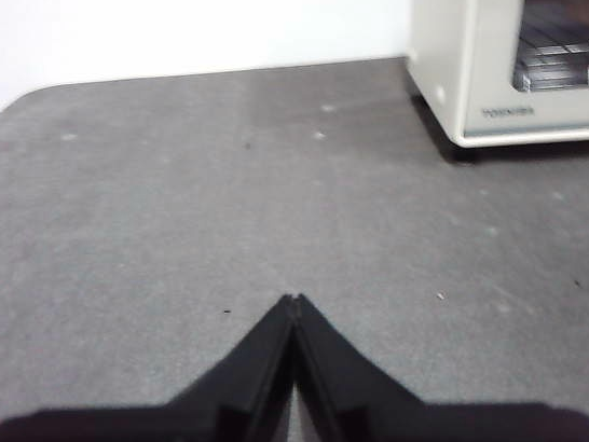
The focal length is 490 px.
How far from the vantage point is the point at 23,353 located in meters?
0.29

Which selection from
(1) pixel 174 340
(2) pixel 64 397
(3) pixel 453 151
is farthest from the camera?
(3) pixel 453 151

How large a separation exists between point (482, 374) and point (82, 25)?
691mm

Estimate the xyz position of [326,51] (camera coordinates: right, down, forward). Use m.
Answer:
(0.047, -0.254, 0.727)

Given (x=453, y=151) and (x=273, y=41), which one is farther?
(x=273, y=41)

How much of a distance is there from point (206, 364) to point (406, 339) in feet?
0.37

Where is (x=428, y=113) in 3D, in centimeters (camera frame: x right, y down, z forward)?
(14.8, -11.9, 54.1)

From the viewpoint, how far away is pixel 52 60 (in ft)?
2.35

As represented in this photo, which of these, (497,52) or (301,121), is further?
(301,121)

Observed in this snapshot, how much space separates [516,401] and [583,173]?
24.9 cm

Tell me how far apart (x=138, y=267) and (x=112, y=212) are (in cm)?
8.8

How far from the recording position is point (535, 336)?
0.27m

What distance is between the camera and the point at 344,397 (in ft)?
0.26

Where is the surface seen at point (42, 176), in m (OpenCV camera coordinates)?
(-0.247, -0.044, 0.481)

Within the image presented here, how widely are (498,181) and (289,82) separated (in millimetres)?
348

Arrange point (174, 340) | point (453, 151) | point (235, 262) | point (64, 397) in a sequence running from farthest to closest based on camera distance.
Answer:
1. point (453, 151)
2. point (235, 262)
3. point (174, 340)
4. point (64, 397)

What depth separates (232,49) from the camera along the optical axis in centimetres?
72.0

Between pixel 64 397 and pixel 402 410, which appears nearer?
pixel 402 410

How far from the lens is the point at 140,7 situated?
684mm

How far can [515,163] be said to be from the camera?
432mm

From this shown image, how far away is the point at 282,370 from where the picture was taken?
100 mm

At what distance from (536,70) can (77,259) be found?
381mm

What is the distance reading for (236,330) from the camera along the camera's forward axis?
292 mm
